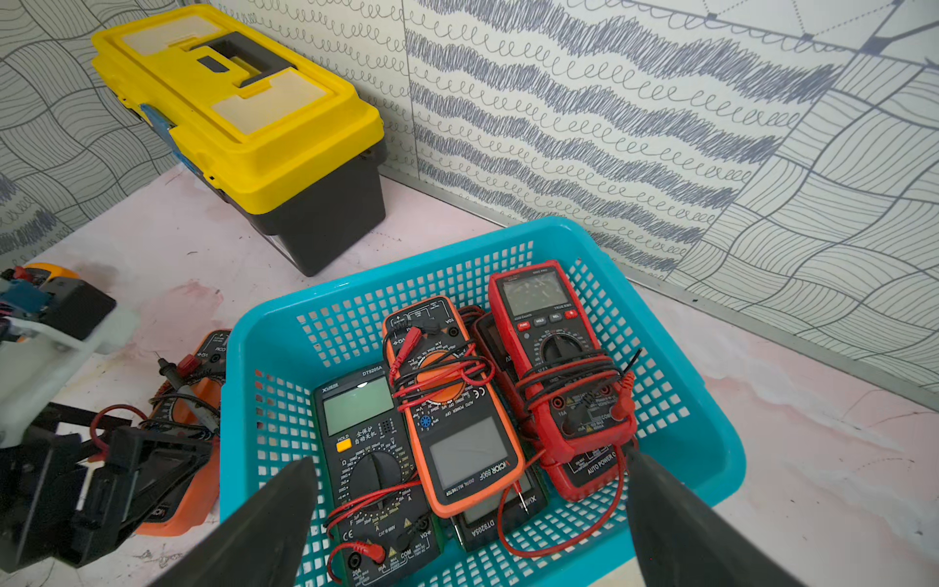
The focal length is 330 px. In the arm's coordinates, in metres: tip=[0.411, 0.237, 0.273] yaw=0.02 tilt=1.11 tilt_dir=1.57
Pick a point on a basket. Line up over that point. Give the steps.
Basket: pixel (408, 265)
Where the gripper would land: (454, 525)
Gap right in the picture: about -0.051 m
Gap up in the picture: about 0.192 m
Picture right, in the arm's axes = (cos(yaw), sin(yaw)) = (cos(0.02), sin(0.02)) = (1.000, 0.020)
Picture up, in the arm's axes = (-sin(yaw), cos(yaw)) = (-0.020, 1.000)
Move = gap right * picture right + gap up * picture up = -0.051 * (1.000, 0.020) + 0.192 * (-0.020, 1.000) = (-0.055, 0.191) m
Goal = tip + move = (0.411, 0.237) + (-0.055, 0.191) = (0.356, 0.428) m
Length of the move = sqrt((-0.055)^2 + 0.191^2) = 0.199 m
Lined up to begin with (within 0.02 m)? 0.199 >= 0.02, so no
